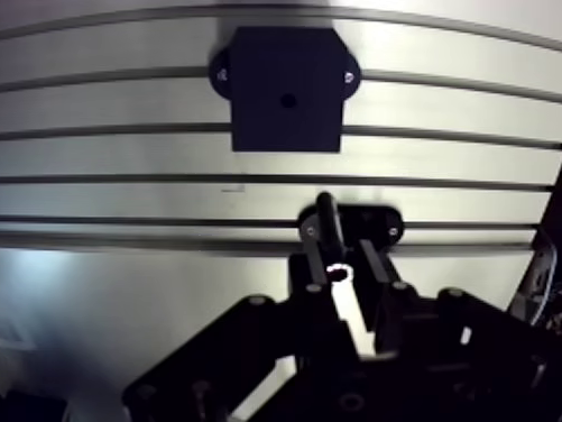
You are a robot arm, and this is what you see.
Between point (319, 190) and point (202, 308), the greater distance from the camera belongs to point (202, 308).
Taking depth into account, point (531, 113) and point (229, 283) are 34.8 centimeters apart.
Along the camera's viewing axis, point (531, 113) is 34.7 centimeters out.
